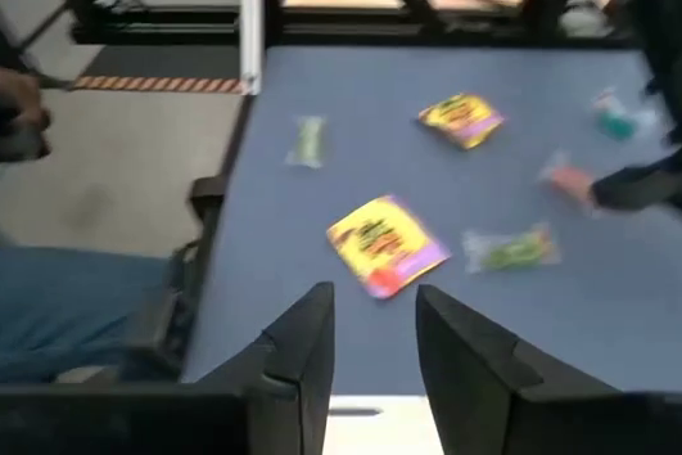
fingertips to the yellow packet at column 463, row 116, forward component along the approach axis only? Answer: 36.0 cm
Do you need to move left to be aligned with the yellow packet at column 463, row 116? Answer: No
